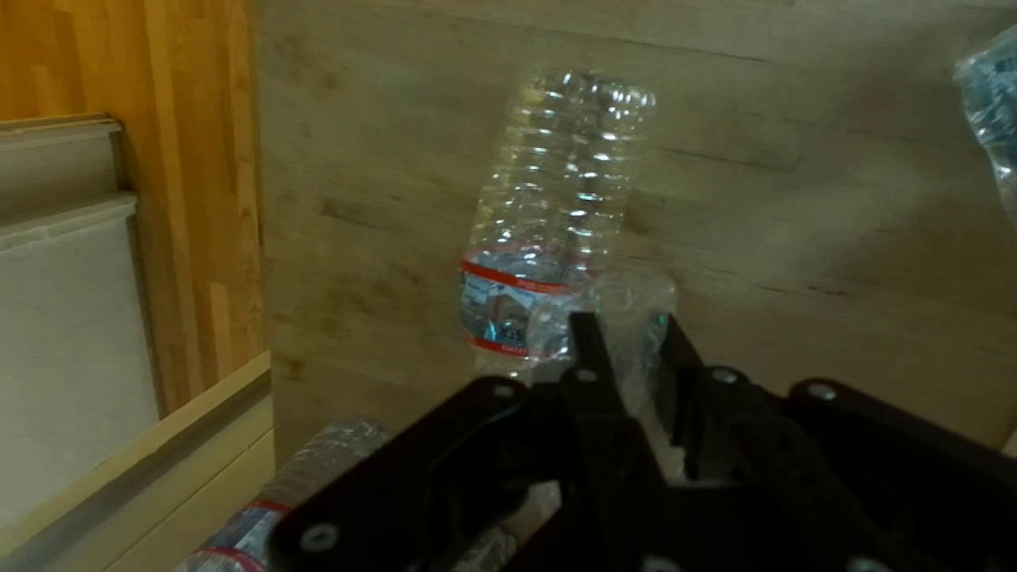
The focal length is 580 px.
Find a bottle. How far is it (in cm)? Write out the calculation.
Pixel: (556, 189)
Opposite edges: (478, 205), (611, 244)
Span in pixels = √((611 − 478)² + (244 − 205)²) = 139 px
Real span ≈ 6.8 cm
Distance from the camera = focal length × real span ÷ span in pixels = 580 × 6.8 ÷ 139 = 28.4 cm
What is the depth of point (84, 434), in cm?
164.8
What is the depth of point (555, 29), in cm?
28.7
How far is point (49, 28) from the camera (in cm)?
146.2
